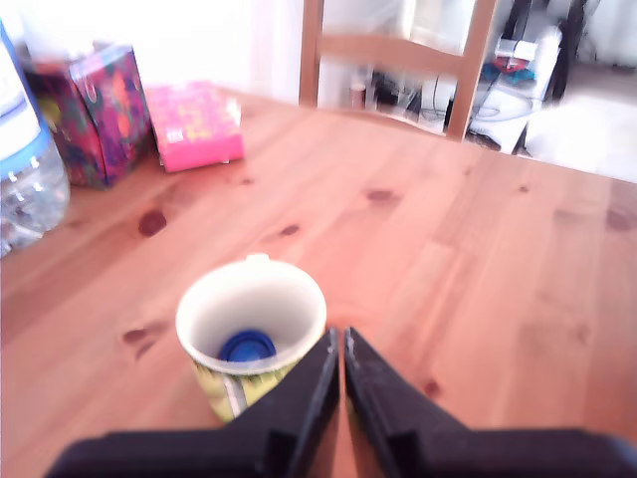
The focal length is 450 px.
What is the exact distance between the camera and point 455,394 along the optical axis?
0.30 metres

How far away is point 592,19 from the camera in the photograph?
2.59 m

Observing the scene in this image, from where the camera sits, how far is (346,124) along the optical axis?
589mm

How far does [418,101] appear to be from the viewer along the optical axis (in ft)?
4.22

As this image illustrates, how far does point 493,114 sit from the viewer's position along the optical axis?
141.8 centimetres

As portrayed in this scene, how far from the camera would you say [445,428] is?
2.94 inches

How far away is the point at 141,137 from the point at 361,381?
0.48 m

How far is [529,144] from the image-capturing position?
192.0 centimetres

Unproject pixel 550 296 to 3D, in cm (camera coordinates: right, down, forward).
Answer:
(18.4, 4.3, 36.2)

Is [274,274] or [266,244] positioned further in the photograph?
[266,244]

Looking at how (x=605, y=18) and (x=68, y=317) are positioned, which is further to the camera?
(x=605, y=18)

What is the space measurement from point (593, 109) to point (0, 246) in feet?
8.53

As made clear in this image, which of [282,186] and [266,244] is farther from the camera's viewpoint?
[282,186]

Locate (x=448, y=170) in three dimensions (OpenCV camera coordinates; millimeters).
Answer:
(143, -81, 505)

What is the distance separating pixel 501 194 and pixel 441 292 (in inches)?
6.47

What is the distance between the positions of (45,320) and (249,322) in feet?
0.55

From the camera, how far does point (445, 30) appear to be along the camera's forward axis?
49.49 inches

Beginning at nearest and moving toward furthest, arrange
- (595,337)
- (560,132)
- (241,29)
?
1. (595,337)
2. (241,29)
3. (560,132)

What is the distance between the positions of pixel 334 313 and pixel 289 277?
8.5 cm

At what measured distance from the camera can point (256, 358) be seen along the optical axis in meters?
0.28

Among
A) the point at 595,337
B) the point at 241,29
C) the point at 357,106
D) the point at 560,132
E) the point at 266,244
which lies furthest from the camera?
the point at 560,132

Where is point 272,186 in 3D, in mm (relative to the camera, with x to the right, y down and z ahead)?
(-53, -61, 481)

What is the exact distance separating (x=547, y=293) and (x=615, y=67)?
2998mm
